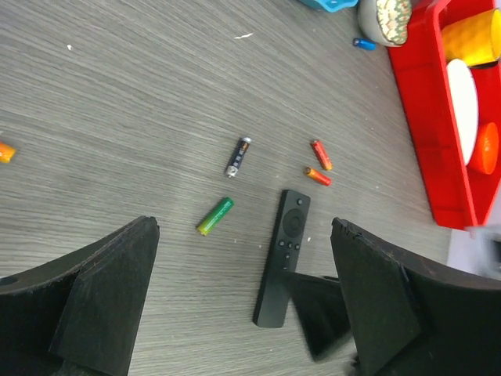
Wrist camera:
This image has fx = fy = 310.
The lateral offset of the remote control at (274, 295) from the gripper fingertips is twenty-eight millimetres right.
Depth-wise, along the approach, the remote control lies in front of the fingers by forty-two millimetres.
